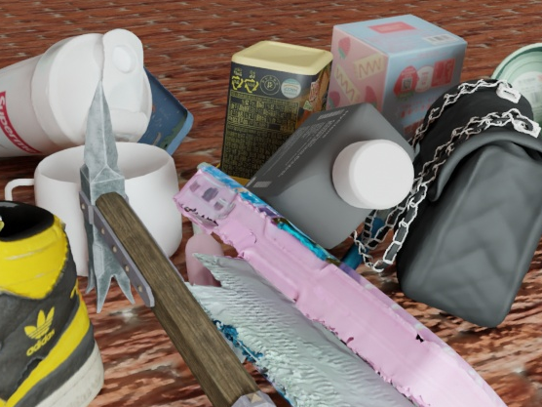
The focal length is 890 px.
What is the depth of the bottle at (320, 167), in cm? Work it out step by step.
Edges: (390, 123), (291, 223)
True span ≈ 8.4 cm
Span in pixels = √((390 − 291)² + (223 − 123)²) = 141 px
Depth = focal length × true span / span in pixels = 890 × 8.4 / 141 = 53.0 cm
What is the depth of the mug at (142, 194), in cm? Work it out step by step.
Edges: (4, 190), (178, 190)
True span ≈ 11.8 cm
Span in pixels = 178 − 4 = 174 px
Depth = focal length × true span / span in pixels = 890 × 11.8 / 174 = 60.4 cm
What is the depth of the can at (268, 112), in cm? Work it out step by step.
Edges: (265, 40), (245, 183)
True span ≈ 11.8 cm
Span in pixels = √((265 − 245)² + (183 − 40)²) = 144 px
Depth = focal length × true span / span in pixels = 890 × 11.8 / 144 = 72.9 cm
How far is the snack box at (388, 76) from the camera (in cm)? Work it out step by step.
Edges: (330, 76), (460, 76)
True span ≈ 11.5 cm
Span in pixels = 460 − 330 = 130 px
Depth = focal length × true span / span in pixels = 890 × 11.5 / 130 = 78.7 cm
